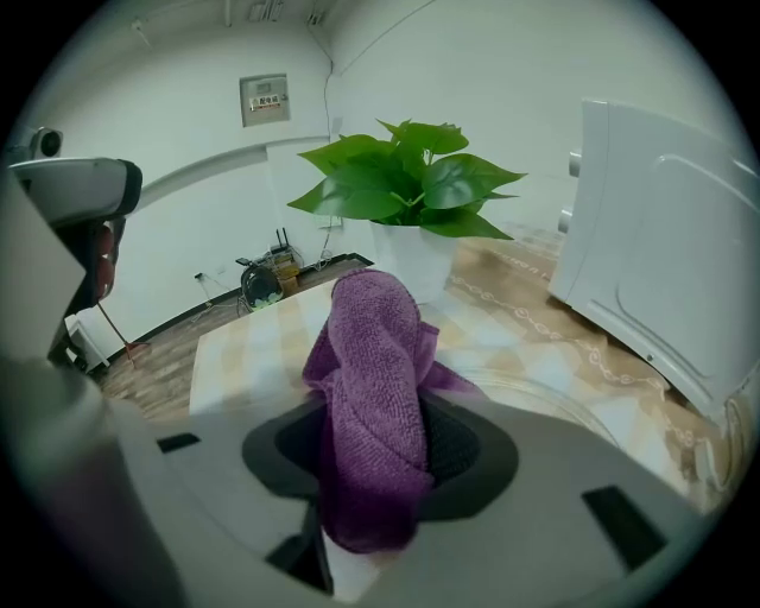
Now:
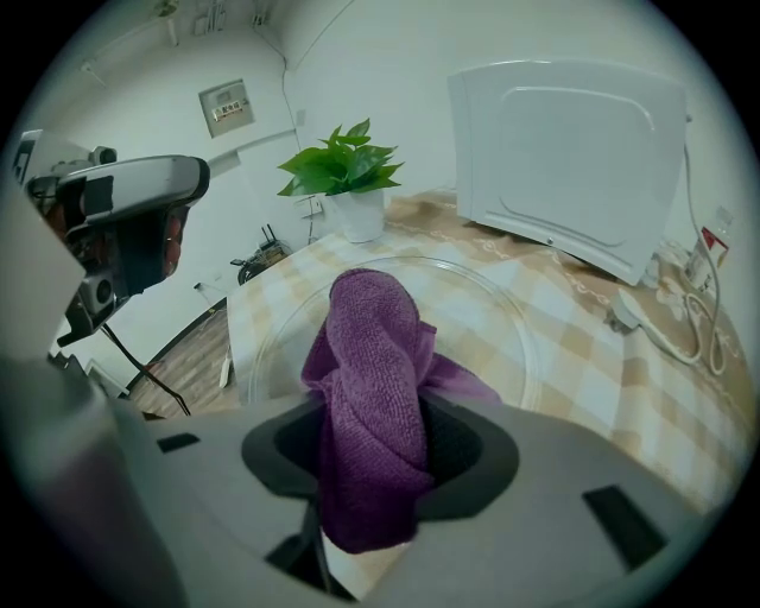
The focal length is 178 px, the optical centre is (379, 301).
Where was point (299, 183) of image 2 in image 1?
[334, 192]
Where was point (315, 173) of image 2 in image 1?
[364, 180]
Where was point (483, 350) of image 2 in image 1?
out of view
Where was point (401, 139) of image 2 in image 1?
hidden
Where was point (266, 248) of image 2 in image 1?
[277, 252]
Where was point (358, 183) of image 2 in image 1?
[434, 215]
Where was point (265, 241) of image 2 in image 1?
[277, 245]
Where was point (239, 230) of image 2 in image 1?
[252, 228]
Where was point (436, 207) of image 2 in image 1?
[502, 261]
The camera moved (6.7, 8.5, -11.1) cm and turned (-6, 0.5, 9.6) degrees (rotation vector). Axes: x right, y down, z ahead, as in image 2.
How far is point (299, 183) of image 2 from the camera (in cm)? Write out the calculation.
In image 1: (334, 192)
Lens distortion: too large to triangulate
Depth by eye ≈ 22.4 cm
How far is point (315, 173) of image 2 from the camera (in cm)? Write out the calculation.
In image 1: (364, 180)
Lens distortion: too large to triangulate
Depth by eye ≈ 22.9 cm
